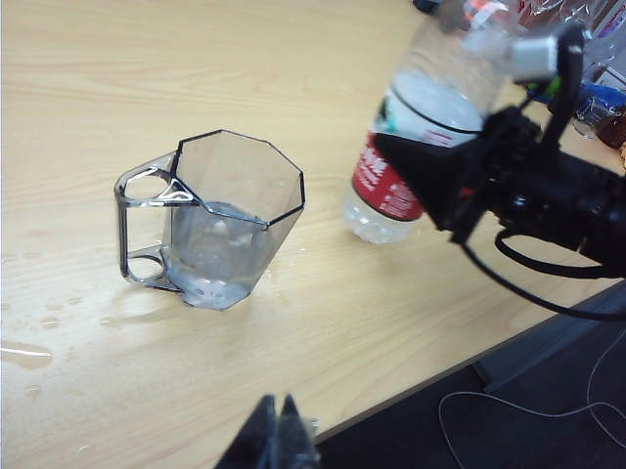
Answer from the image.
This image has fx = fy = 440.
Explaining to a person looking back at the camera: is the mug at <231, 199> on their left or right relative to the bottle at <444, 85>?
right

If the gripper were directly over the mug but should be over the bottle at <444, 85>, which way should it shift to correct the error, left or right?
right

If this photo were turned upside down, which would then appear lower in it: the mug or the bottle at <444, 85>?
the bottle

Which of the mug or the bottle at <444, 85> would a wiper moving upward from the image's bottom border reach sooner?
the mug

